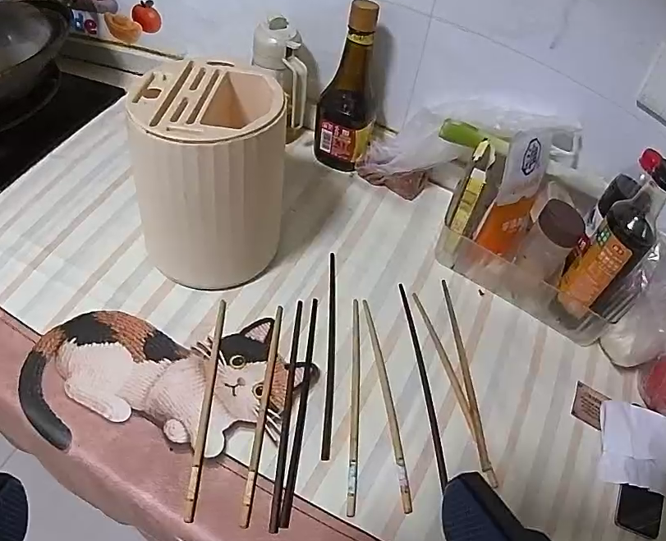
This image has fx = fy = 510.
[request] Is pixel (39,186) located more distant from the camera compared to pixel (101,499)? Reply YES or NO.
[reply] YES
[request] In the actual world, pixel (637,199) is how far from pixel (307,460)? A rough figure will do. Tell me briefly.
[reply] About 447mm.
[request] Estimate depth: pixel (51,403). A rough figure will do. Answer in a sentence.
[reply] I'd say 428mm.
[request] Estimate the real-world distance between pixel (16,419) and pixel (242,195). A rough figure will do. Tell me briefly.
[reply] Best guess: 332mm.
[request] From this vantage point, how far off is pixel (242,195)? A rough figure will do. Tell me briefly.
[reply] Depth: 451mm.
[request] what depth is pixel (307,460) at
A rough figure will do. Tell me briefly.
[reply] About 447mm from the camera.
